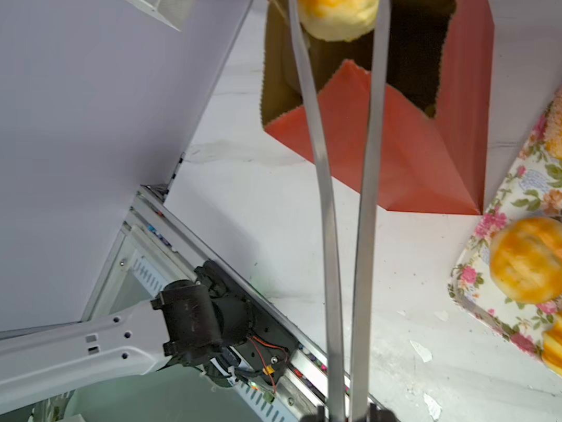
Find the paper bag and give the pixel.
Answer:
(390, 154)

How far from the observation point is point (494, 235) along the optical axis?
34.6cm

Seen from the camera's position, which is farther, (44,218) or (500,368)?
(44,218)

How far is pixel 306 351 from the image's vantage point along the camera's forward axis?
46.9 cm

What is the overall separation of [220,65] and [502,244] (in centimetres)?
56.5

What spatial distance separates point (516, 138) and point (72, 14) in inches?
22.87

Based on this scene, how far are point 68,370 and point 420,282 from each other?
0.353 metres

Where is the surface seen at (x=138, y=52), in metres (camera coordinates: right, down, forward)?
(-0.211, -0.227, 0.607)

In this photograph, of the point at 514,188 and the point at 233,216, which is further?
the point at 233,216

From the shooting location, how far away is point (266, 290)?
1.688 ft

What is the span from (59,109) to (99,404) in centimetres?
47.7

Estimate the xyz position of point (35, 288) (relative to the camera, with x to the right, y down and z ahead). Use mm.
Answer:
(-398, 123, 664)

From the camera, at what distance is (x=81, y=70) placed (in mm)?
569

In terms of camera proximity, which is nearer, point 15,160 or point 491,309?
point 491,309

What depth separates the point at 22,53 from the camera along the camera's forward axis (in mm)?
518

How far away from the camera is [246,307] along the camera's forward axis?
508 mm

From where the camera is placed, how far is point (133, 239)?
0.698 m

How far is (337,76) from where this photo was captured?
17.5cm
